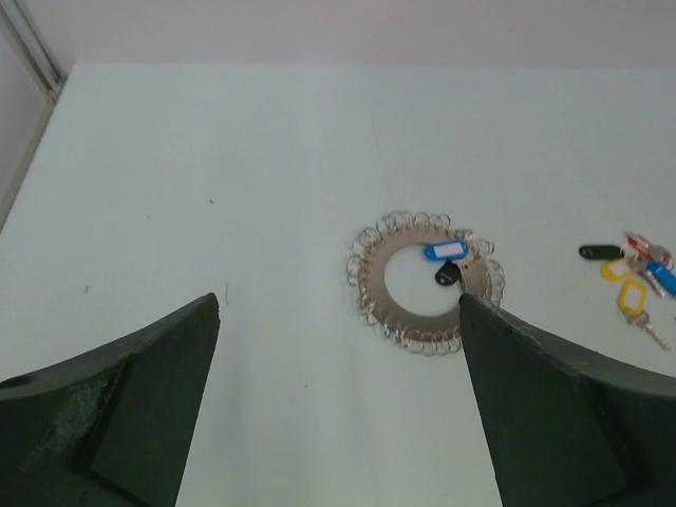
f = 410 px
To place the yellow-tagged key located at 635,290 at the horizontal centre of the image, should we move it left or right?
Left
Relative to the gripper, is the small silver key located at 641,321 positioned on the left or the right in this image?
Right
With respect to the small silver key located at 641,321, what is the relative position of the blue-tagged key located at 447,250 along the camera's left/right, up/down and forward/back axes?
Left: 196mm, up: 74mm and forward: 24mm
